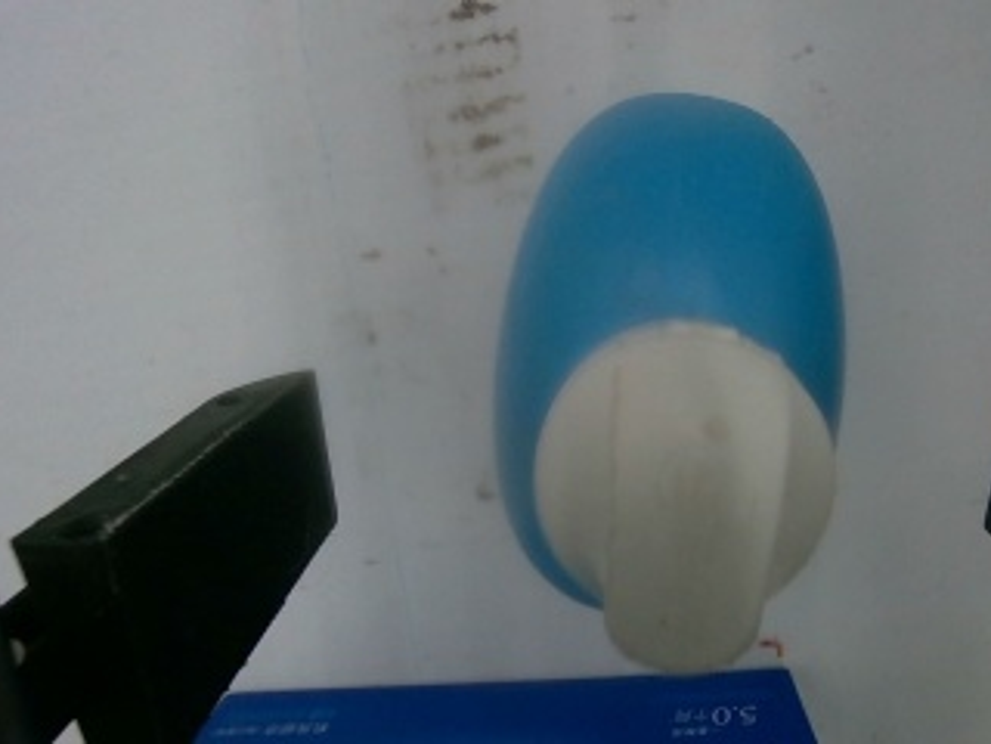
Q1. Which way should the white cap at (685, 447) be pushed to move it toward the nearest side edge of the photo, right or left? Format: JSON
A1. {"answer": "right"}

Q2. If the camera were level and pointing due north, would the white cap at (685, 447) be toward the west or east? Format: JSON
A2. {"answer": "east"}

